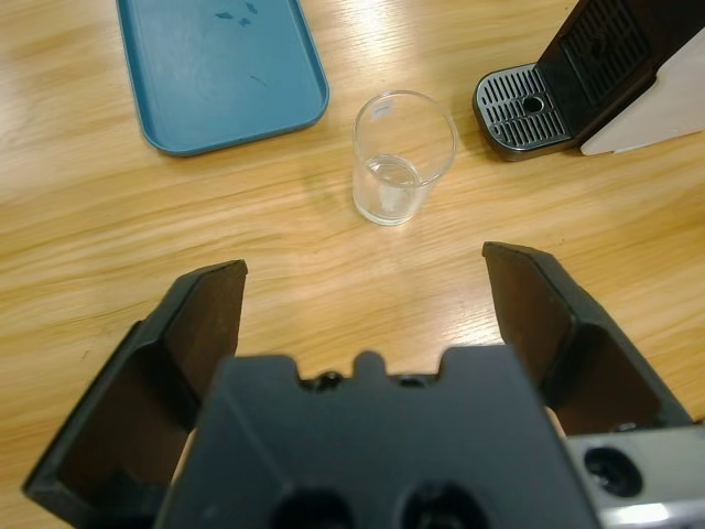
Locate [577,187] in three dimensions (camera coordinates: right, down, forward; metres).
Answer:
(0.212, -0.095, 0.317)

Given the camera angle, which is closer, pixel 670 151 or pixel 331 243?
pixel 331 243

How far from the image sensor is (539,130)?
0.295m

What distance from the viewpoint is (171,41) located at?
12.22 inches

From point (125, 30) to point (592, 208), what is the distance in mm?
478

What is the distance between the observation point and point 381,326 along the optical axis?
0.281 metres

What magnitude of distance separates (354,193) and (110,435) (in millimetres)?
252

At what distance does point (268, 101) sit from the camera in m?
0.306

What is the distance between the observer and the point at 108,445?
0.207ft

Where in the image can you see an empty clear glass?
[402,158]

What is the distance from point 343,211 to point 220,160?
0.120 meters

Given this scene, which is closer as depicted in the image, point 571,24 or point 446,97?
point 571,24

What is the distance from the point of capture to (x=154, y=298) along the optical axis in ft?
0.887

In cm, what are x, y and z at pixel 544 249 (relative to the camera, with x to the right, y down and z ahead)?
(17.2, -3.3, 30.4)

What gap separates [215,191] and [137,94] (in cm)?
11.3

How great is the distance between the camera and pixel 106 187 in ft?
0.929

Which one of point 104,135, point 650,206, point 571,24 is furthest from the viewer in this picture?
point 650,206

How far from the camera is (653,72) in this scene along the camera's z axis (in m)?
0.215
